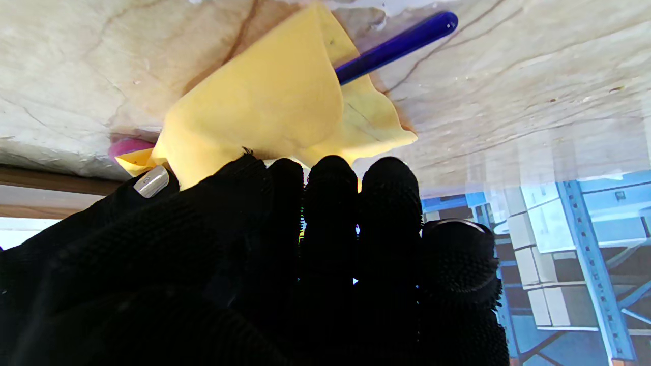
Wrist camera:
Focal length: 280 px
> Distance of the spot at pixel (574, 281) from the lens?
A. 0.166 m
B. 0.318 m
B. 0.318 m
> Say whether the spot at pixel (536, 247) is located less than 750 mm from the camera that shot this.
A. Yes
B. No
A. Yes
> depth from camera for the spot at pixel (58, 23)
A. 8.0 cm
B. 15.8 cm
A. 8.0 cm
